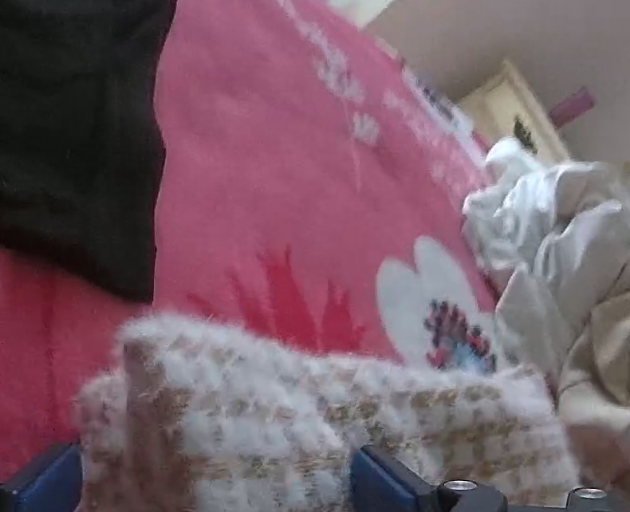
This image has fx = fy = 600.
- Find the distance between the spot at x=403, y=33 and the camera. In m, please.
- Around 1.696 m.
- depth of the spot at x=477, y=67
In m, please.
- Around 1.770 m.
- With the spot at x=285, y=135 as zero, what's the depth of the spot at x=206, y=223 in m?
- Around -0.114 m.
